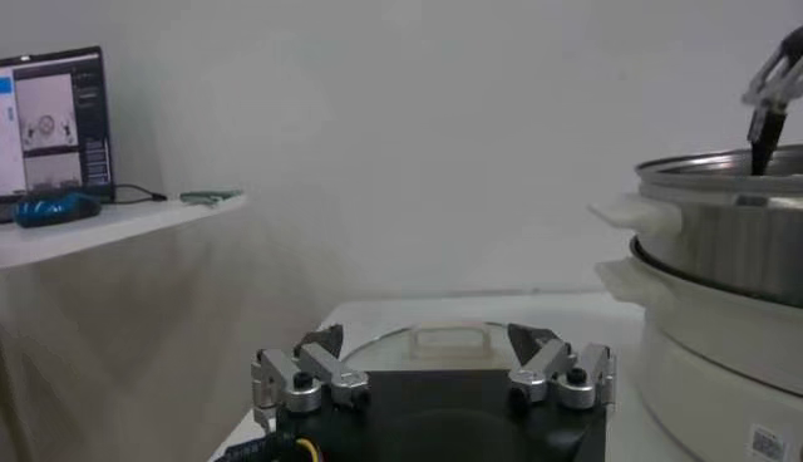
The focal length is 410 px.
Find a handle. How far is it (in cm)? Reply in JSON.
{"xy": [640, 214], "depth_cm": 30.1}
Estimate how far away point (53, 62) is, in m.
0.69
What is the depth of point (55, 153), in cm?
69.3
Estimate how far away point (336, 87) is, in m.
0.67
